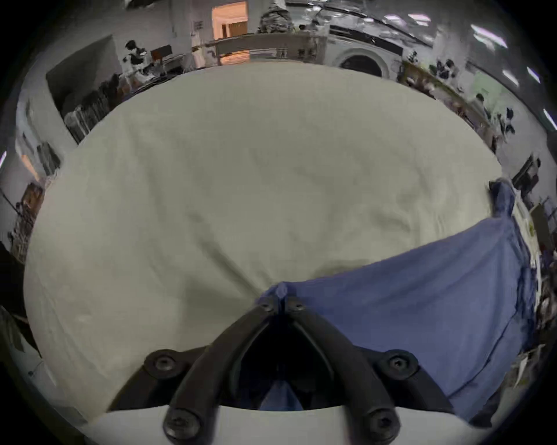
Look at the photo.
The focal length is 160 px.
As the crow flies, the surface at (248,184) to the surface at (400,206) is 5.6 in.
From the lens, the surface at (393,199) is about 5.2 in away.
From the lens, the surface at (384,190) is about 5.3 in away.
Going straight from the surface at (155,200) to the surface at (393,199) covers 8.8 in.
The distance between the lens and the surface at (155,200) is 5.0 in.
